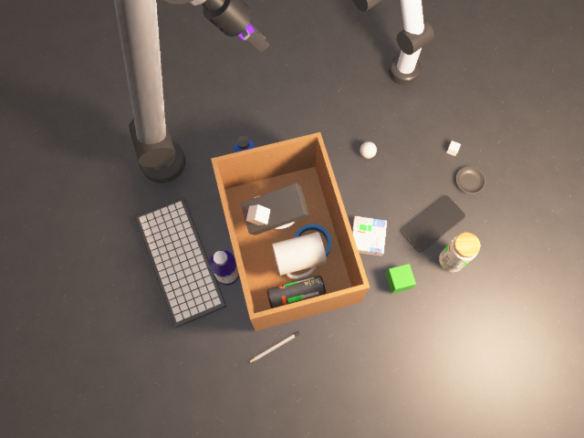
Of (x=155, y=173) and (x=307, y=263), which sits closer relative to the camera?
(x=307, y=263)

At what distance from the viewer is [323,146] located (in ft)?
4.259

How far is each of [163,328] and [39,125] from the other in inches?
25.86

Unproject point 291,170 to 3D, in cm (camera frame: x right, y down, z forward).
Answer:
(-0.1, -12.5, 144.4)

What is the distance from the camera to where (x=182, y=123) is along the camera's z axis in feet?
4.954

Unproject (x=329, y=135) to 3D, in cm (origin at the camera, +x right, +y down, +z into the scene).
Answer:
(10.1, -22.2, 149.7)

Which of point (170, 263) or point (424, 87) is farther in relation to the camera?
point (424, 87)

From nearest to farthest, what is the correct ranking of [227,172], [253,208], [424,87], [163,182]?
1. [253,208]
2. [227,172]
3. [163,182]
4. [424,87]

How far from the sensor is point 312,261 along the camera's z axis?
129.5 cm

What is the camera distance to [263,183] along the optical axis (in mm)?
1449

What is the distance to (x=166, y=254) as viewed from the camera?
1373 mm

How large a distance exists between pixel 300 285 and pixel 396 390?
12.69 inches

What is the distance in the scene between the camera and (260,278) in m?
1.367

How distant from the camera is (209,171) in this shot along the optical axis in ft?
4.804

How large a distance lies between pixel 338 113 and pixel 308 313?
0.556m

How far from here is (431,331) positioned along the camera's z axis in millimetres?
1327

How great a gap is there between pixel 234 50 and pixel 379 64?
0.406m

